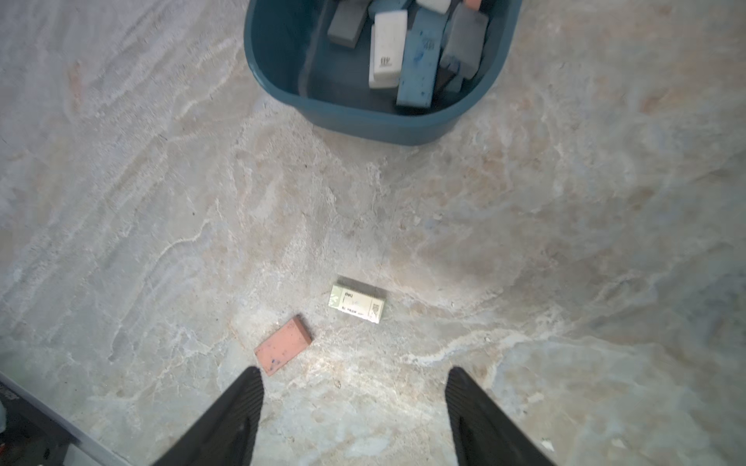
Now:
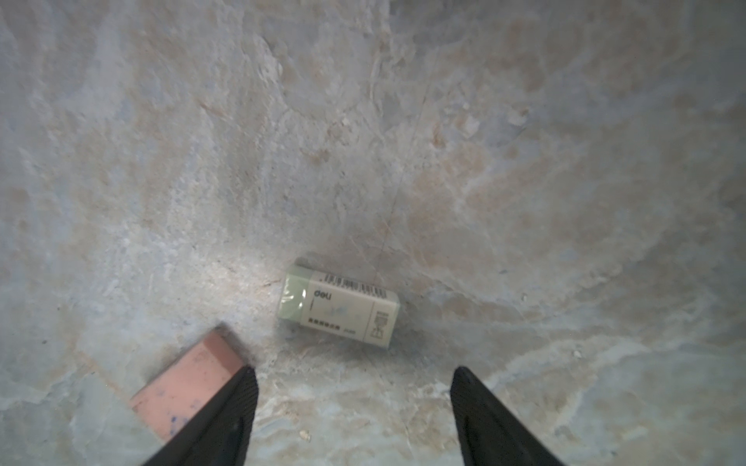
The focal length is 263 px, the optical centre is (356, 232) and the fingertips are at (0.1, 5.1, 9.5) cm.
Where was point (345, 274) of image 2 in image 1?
[360, 288]
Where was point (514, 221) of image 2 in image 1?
[442, 263]
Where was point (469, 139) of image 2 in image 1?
[416, 225]
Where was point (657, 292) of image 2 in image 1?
[526, 304]
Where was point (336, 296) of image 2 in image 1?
[354, 295]
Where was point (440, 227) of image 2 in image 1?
[405, 266]
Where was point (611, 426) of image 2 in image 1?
[519, 391]
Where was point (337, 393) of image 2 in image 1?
[355, 357]
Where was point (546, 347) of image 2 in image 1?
[469, 334]
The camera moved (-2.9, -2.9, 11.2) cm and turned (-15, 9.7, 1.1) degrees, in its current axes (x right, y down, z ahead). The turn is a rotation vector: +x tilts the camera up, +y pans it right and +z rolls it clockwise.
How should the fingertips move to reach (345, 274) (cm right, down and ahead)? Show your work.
In image 1: (360, 288)
Lens distortion: small, but non-square pixels can throw off triangulation
Depth by eye: about 10.5 cm
Right of the camera = (x - centre x) * depth / focal length = (345 - 356) * 10.5 / 263 = -0.4 cm
Down from the camera = (y - centre y) * depth / focal length = (274 - 232) * 10.5 / 263 = 1.7 cm
From the fingertips = (right, down, depth) - fingertips = (-0.4, 1.7, 10.5) - (0.1, 5.1, 9.5) = (-0.5, -3.4, 1.0) cm
Is that point where the fingertips would close? no
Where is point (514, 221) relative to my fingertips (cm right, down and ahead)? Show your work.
In image 1: (442, 263)
Lens distortion: small
Without the rotation = (442, 263) rotated by (15, -9.7, -1.1) degrees = (395, 193)
Shift in x = 395 - 514 = -119 px
Pixels from centre = 395 - 356 = 39 px
Depth = (focal length * move right - pixels from centre * move ahead) / shift = (263 * (-2.9) - 39 * 11.2) / (-119) = (-762.7 - 436.8) / (-119) = -1199.5 / (-119) = 10.1 cm
Right of the camera = (x - centre x) * depth / focal length = (514 - 356) * 10.1 / 263 = 6.1 cm
Down from the camera = (y - centre y) * depth / focal length = (221 - 232) * 10.1 / 263 = -0.4 cm
From the fingertips = (right, down, depth) - fingertips = (6.1, -0.4, 10.1) - (0.1, 5.1, 9.5) = (6.0, -5.5, 0.6) cm
Is that point where the fingertips would close? no
